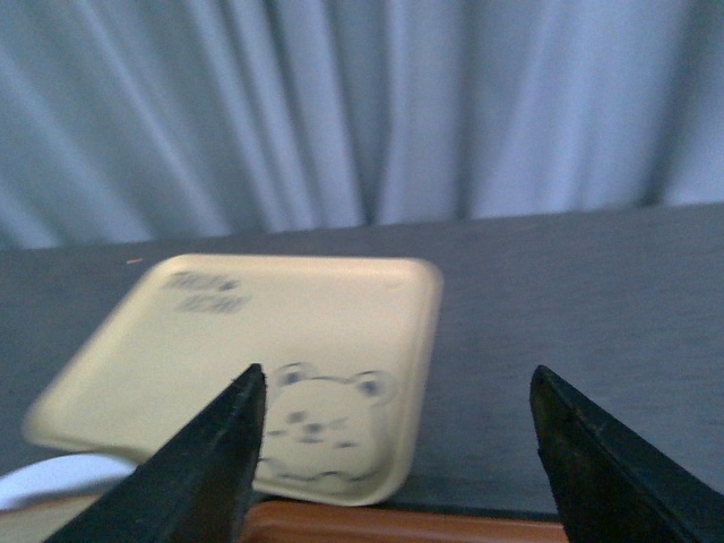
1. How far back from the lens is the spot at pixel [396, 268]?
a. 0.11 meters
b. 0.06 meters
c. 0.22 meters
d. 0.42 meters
d.
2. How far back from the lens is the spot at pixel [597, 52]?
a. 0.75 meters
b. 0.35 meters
b.
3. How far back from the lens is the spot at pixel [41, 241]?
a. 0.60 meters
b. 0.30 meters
a.
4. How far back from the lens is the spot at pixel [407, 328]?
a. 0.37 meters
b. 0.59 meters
a.
